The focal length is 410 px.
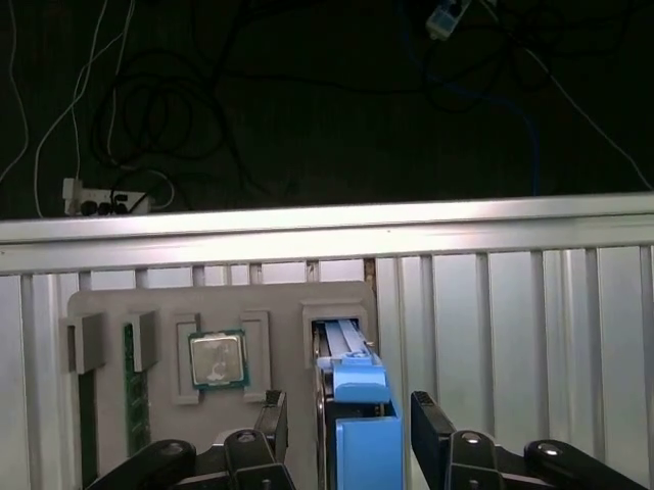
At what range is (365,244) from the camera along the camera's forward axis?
11.21 inches

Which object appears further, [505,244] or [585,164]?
[585,164]

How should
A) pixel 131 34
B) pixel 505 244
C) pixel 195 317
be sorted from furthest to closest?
pixel 131 34 > pixel 505 244 > pixel 195 317

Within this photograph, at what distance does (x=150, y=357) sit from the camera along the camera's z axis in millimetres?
261

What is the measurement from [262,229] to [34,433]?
214 mm

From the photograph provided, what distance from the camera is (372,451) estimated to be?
0.12 metres

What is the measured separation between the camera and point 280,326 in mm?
274

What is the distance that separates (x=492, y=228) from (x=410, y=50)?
1.00 m

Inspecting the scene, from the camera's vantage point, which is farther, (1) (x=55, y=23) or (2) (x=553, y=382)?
(1) (x=55, y=23)

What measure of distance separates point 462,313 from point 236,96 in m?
1.01

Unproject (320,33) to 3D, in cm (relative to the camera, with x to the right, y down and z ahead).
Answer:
(-1.9, -60.1, 110.9)

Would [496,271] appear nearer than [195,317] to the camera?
No

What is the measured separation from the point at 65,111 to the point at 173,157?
0.33 m

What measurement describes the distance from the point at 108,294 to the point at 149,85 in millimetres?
1030

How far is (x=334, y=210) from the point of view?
0.28 metres

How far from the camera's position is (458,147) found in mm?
1122

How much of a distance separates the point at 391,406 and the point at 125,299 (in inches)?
8.42

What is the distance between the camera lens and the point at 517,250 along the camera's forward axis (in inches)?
11.30

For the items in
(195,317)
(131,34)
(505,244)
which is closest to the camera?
(195,317)

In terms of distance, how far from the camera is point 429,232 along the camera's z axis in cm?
28.6

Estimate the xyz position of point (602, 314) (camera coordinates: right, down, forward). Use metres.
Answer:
(0.198, 0.047, 0.288)

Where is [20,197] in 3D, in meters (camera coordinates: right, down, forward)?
(-0.852, -0.147, 1.112)

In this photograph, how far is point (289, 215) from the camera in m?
0.28
